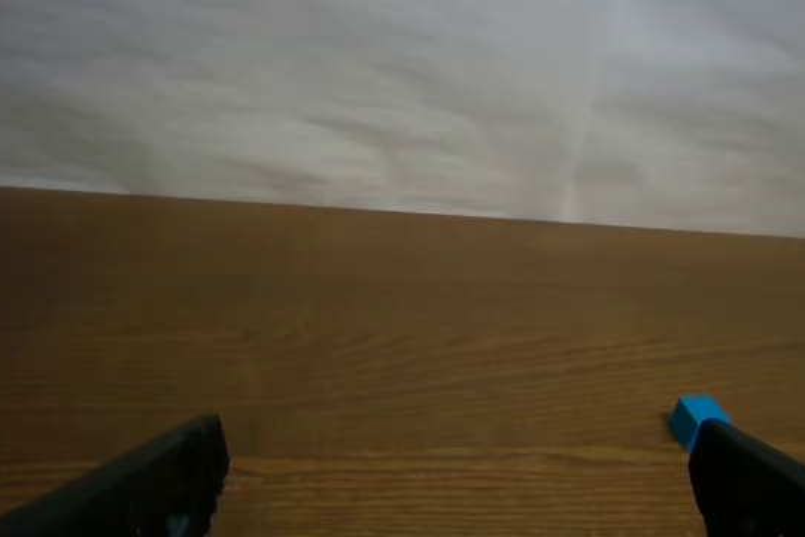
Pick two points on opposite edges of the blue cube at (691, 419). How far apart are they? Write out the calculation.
Actual span ~ 3.6 cm
Opposite edges: (674, 432), (714, 403)
Span in pixels = sqrt((714 - 674)**2 + (432 - 403)**2) = 49 px
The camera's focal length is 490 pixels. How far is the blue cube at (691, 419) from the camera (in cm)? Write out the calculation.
Distance from the camera = focal length * actual span / span in pixels = 490 * 3.6 / 49 = 36.0 cm
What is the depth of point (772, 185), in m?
0.698
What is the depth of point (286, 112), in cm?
56.4
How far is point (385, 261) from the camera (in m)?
0.523
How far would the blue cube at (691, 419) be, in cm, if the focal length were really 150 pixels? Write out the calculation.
Distance from the camera = focal length * actual span / span in pixels = 150 * 3.6 / 49 = 11.0 cm
